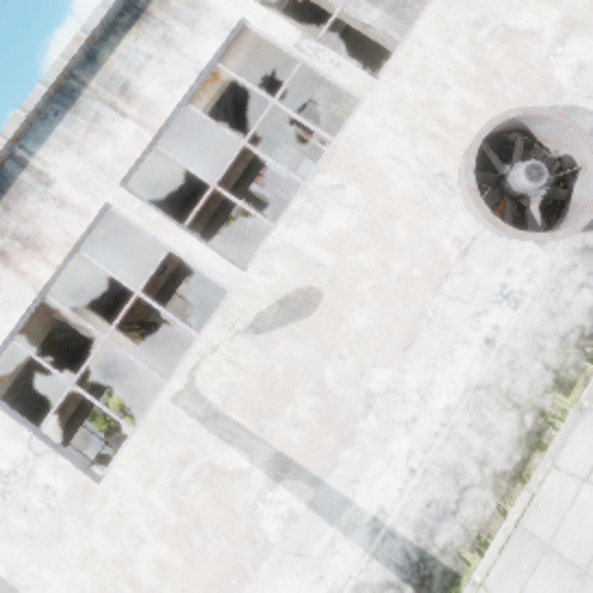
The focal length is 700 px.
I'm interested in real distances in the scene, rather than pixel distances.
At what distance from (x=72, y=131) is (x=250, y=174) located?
61.9ft

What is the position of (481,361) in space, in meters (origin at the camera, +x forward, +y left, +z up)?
(11.95, -2.92, -0.95)

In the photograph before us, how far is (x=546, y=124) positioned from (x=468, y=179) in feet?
5.90

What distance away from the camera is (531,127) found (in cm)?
1207

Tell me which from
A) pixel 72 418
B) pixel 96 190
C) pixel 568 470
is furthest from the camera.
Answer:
pixel 72 418

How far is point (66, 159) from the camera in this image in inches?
451

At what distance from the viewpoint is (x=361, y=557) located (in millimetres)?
11689

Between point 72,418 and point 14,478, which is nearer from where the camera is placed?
point 14,478

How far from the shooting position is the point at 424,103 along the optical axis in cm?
1201

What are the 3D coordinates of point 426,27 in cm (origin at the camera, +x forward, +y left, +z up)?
(1205, -228, 482)

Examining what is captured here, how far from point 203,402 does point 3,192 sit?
491 centimetres

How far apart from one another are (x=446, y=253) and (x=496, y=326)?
1423mm

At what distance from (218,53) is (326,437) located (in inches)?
268

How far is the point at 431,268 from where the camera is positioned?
39.1ft

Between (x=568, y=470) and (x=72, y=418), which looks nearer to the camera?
(x=568, y=470)

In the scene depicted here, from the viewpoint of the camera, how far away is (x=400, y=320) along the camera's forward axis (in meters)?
11.9

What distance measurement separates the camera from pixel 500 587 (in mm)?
10640

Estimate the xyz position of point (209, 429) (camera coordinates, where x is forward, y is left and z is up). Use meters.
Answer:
(11.54, 1.46, -2.05)

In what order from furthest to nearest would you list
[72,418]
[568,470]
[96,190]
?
[72,418] > [96,190] > [568,470]

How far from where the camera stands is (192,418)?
11.5 meters

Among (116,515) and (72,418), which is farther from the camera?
(72,418)

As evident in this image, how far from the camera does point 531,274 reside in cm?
1206

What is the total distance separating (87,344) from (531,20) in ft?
73.9
